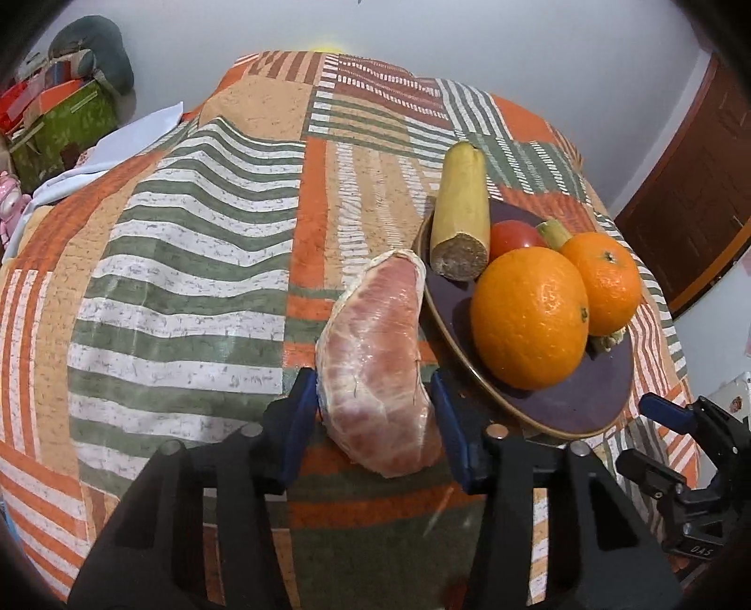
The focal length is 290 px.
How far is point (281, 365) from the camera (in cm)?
12.1
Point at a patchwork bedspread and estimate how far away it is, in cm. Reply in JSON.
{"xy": [188, 282], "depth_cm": 12.5}
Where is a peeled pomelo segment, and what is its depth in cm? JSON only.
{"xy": [376, 376], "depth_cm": 10.5}
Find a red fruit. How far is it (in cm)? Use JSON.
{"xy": [514, 237], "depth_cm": 14.9}
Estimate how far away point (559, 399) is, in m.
0.135
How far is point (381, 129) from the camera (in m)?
0.287
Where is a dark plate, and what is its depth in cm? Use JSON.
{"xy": [578, 404], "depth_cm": 13.4}
